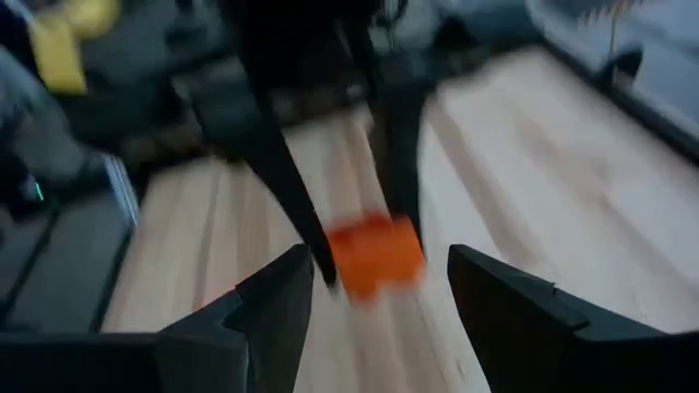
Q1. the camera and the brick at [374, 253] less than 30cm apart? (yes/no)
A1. Yes

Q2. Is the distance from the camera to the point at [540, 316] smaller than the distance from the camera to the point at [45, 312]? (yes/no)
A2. Yes

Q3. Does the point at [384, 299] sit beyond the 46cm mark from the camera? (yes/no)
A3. No

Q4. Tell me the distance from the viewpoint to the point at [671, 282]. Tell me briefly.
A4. Estimated at 29.7cm.

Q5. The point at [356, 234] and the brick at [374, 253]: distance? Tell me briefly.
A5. I get 1.0cm.

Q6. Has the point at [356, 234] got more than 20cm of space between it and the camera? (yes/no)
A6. No

